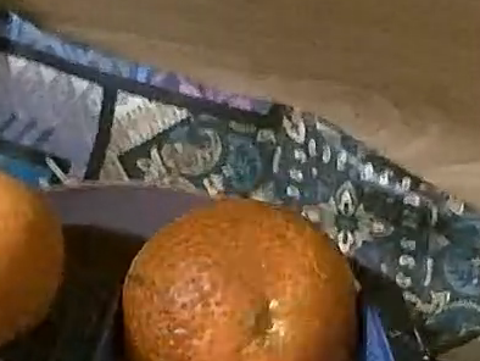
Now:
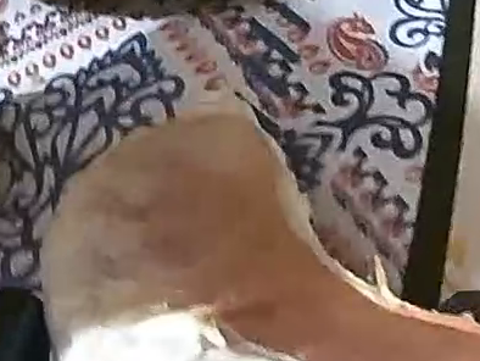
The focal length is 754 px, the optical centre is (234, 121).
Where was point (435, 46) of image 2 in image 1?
out of view
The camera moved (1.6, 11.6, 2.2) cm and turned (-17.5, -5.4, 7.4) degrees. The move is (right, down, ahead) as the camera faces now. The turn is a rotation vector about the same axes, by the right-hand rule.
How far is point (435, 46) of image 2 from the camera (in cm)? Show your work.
In image 1: out of view, so can't triangulate
Depth ≈ 17.5 cm
